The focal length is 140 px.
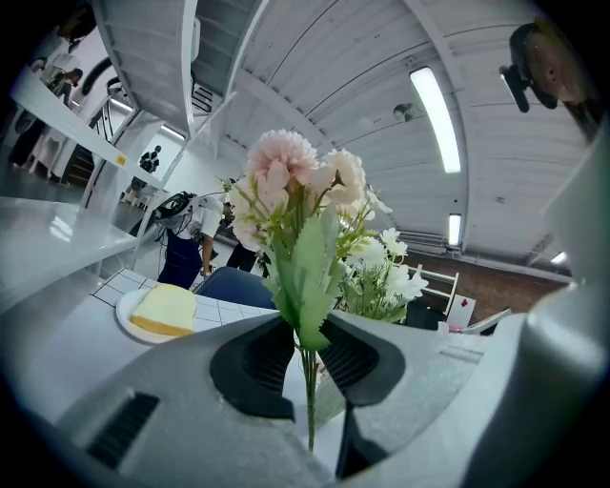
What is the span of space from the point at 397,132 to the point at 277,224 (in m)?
2.256

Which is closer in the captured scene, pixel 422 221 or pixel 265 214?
pixel 265 214

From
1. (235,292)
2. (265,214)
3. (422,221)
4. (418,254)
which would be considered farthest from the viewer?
(418,254)

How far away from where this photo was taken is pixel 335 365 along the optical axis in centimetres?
7.5

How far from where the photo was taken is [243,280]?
1.917 ft

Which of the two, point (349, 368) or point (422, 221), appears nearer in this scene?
point (349, 368)

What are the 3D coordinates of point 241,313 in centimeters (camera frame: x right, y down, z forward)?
(-18.4, 21.4, 37.4)

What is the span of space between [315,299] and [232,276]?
1.888 ft

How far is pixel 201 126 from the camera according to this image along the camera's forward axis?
0.787m

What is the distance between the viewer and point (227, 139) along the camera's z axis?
9.450 feet

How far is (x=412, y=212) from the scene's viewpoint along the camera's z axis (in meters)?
2.793

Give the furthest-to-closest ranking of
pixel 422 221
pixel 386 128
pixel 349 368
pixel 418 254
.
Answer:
pixel 418 254 > pixel 422 221 > pixel 386 128 > pixel 349 368

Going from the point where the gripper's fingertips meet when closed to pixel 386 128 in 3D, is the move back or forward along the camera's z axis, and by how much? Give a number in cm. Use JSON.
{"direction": "forward", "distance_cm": 132.7}

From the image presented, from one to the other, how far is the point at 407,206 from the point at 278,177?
11.590 ft

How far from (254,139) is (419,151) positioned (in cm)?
310.4

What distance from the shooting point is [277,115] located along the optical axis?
6.244 feet

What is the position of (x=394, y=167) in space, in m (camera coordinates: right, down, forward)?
(1.462, -1.193, 1.991)

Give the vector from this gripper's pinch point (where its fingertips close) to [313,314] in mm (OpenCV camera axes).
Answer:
(-3, -10, -31)

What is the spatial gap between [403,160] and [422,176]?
0.442 meters

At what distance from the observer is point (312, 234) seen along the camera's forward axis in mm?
78

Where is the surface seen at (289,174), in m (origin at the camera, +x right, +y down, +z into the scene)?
(-0.011, -0.044, 0.092)

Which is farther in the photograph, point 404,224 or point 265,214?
point 404,224

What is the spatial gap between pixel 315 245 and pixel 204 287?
1.787 feet

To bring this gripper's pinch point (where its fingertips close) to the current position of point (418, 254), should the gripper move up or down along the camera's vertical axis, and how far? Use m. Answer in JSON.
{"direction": "down", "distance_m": 0.342}

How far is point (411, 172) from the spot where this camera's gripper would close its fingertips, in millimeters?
2726

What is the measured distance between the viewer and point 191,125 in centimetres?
62.6

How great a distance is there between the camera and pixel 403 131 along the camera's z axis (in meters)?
1.341
